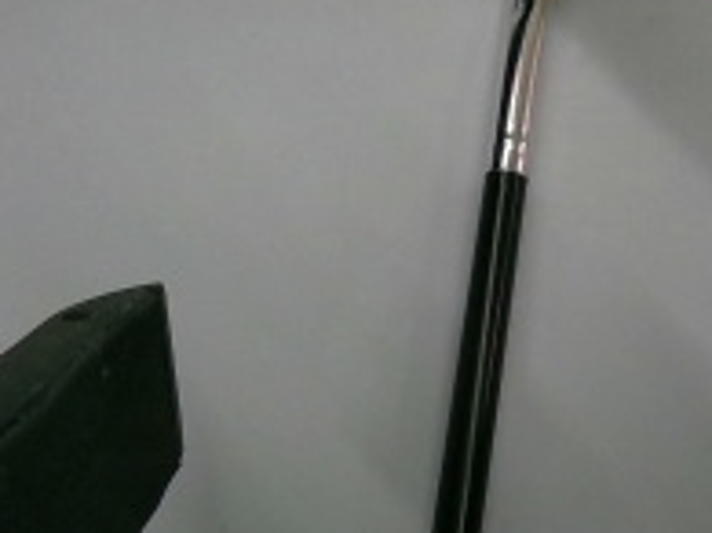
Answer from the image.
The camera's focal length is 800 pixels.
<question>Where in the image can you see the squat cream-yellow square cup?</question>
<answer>I don't see the squat cream-yellow square cup anywhere in the frame.</answer>
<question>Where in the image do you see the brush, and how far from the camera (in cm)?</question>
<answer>487,308, 13.2 centimetres</answer>
